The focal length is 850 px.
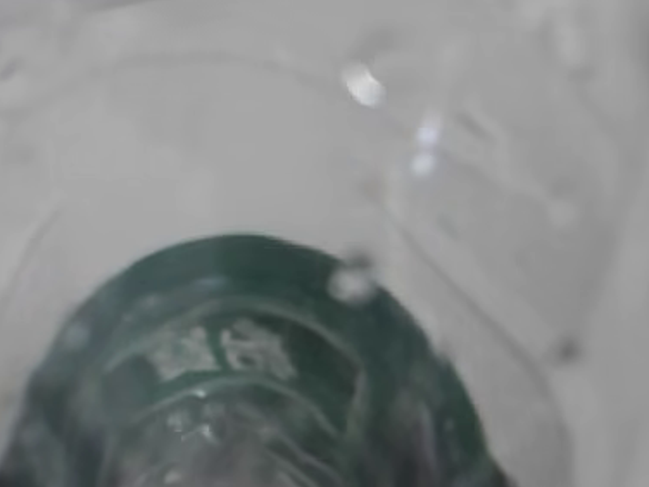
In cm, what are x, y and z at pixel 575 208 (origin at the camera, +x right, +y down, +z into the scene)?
(7.6, -1.1, 26.9)

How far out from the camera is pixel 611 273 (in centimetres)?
24.6

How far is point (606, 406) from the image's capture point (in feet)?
0.684

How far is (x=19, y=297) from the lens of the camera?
207mm

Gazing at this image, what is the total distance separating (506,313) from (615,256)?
0.045m

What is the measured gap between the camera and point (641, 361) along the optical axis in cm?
22.1

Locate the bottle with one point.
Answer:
(254,396)

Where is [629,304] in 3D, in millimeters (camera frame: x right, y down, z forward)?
(80, 16, 237)

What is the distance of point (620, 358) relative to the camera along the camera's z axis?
22.1 centimetres

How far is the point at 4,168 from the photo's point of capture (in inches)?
9.63

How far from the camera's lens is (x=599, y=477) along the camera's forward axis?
7.59 inches

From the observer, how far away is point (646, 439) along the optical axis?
0.668 ft
